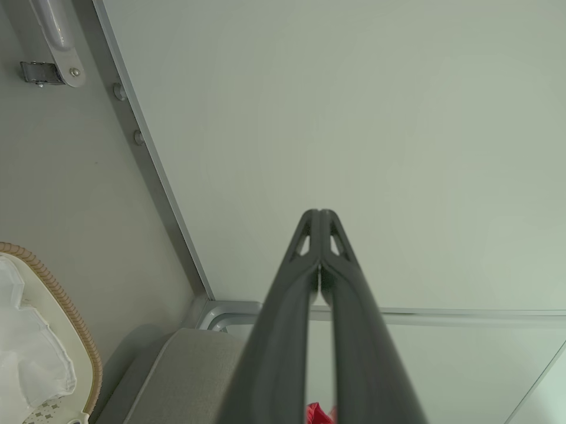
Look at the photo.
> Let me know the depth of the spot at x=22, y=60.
Depth: 46.9 centimetres.
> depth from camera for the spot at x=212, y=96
It's 57.8 centimetres away.
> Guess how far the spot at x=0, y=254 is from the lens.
The camera is 33.5 centimetres from the spot at x=0, y=254.
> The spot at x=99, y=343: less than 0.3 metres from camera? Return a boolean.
False
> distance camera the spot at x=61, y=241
53.8 centimetres or so.
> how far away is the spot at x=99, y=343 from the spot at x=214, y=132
My estimate is 49.1 centimetres.
